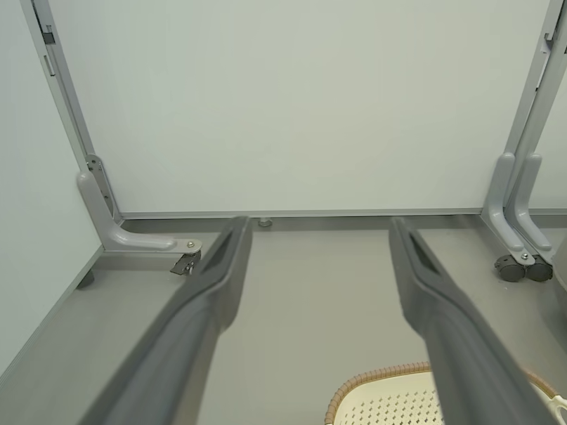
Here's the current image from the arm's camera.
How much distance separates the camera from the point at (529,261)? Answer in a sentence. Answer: The point at (529,261) lies at roughly 74.0 cm from the camera.
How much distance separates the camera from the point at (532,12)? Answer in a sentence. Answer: The point at (532,12) lies at roughly 66.0 cm from the camera.
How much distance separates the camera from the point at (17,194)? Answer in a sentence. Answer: The point at (17,194) lies at roughly 58.2 cm from the camera.
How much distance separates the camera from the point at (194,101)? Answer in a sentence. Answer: The point at (194,101) lies at roughly 78.3 cm from the camera.
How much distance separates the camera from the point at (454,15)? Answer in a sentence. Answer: The point at (454,15) lies at roughly 67.2 cm from the camera.
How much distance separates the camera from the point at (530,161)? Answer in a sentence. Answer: The point at (530,161) lies at roughly 80.8 cm from the camera.
